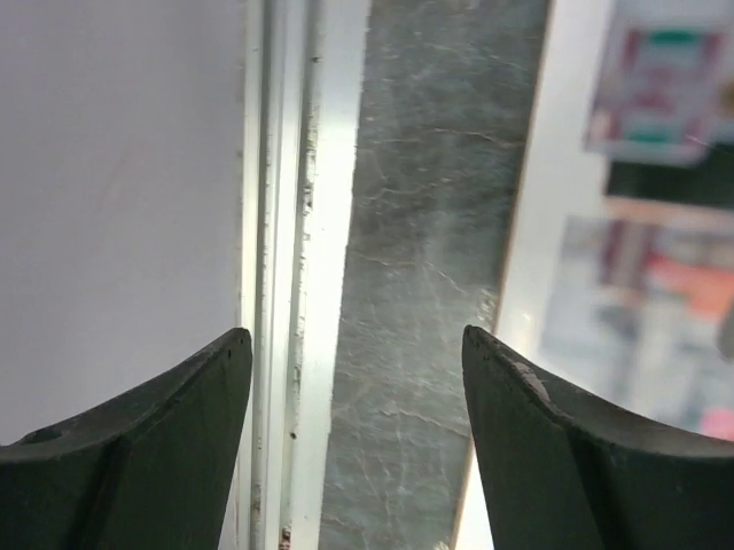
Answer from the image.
### Is it the case that the spot at pixel [217, 215] is closer to the camera than the spot at pixel [670, 251]?
No.

### Depth reading at the spot at pixel [625, 322]? No need to be exact. Reply in plain English.
176 mm or so.

### What's the camera depth reading for the spot at pixel [570, 42]? No need to be exact. Reply in plain English.
Maybe 158 mm.

### In this picture, how far from the camera is the spot at pixel [416, 149]? No need to be exact. Reply in plain English.
The depth is 186 mm.

### Find the depth of the spot at pixel [574, 213]. No need to be exact. Reply in plain English.
173 mm.

